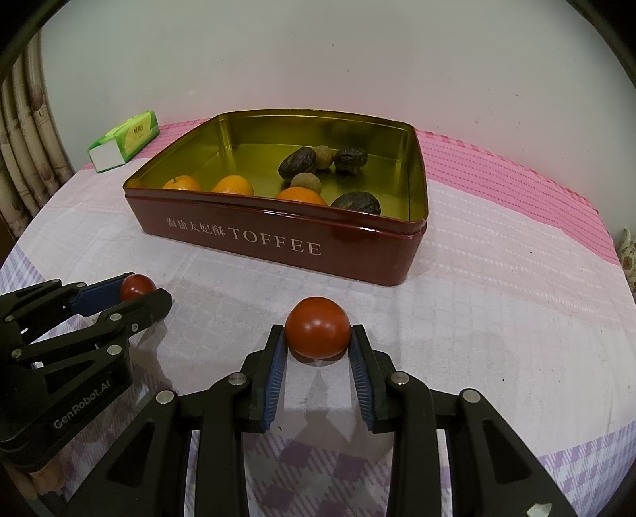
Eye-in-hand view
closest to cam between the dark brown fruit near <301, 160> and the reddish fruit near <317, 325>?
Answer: the reddish fruit
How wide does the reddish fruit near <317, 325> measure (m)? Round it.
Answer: 0.03 m
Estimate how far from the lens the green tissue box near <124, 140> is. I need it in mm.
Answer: 281 mm
